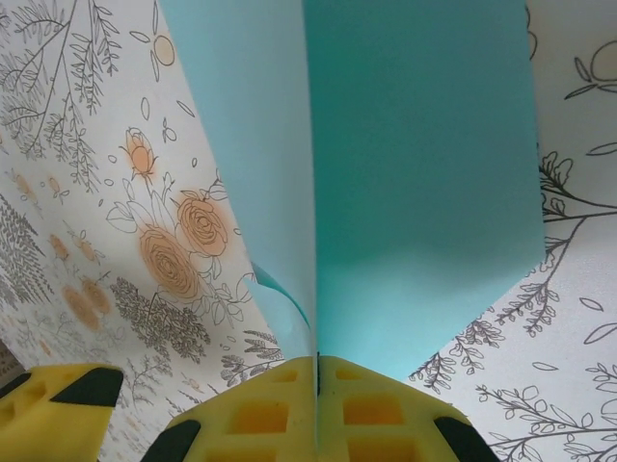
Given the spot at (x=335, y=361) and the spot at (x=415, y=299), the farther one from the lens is the spot at (x=415, y=299).
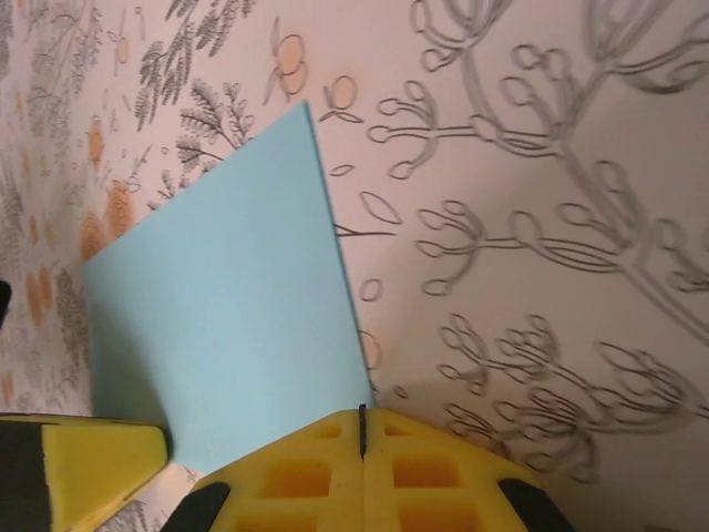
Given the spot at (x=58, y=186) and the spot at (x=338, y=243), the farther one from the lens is the spot at (x=58, y=186).
